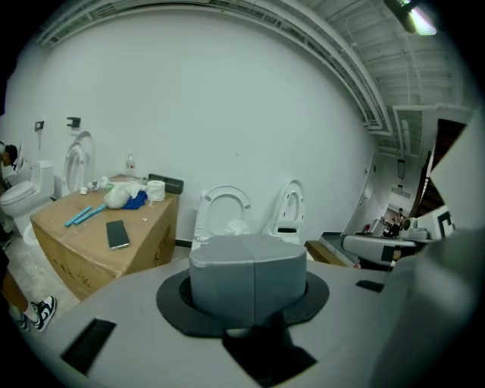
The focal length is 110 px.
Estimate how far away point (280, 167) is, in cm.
107.0
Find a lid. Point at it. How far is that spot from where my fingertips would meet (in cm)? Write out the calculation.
Where the fingertips would meet: at (250, 248), depth ≈ 11.0 cm
Lid: at (224, 204), depth ≈ 74.3 cm
Forward = object depth - fingertip depth = 74.3 - 11.0 = 63.3 cm
Right of the fingertips ≈ -12.5 cm
Down from the fingertips ≈ 0.2 cm
Straight-line distance = √(forward² + right² + down²) = √(63.3² + (-12.5)² + 0.2²) = 64.5 cm
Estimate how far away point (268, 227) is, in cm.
108.9
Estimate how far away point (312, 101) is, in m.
0.91
